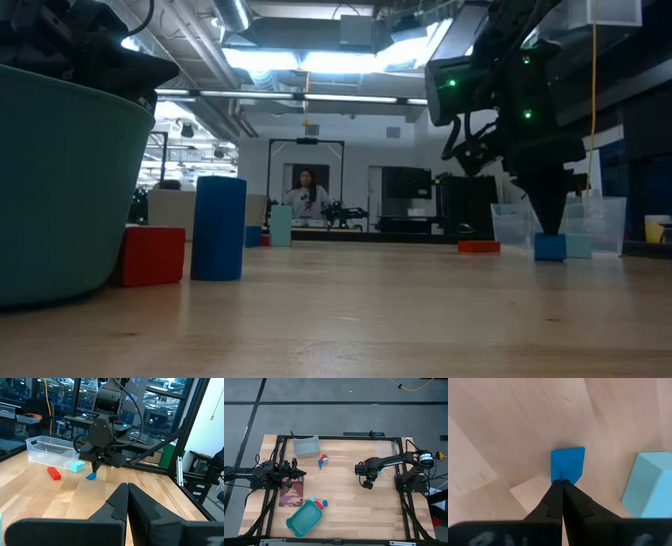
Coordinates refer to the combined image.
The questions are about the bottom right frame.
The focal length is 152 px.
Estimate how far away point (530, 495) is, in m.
0.145
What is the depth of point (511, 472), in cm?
13.2
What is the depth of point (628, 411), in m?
0.116
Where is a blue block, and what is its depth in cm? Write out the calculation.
Pixel: (568, 463)
Opposite edges: (550, 465), (583, 465)
Apparent span = 583 - 550 = 33 px
Physical span: about 2.7 cm
Depth = focal length * physical span / apparent span = 152 * 2.7 / 33 = 12.4 cm
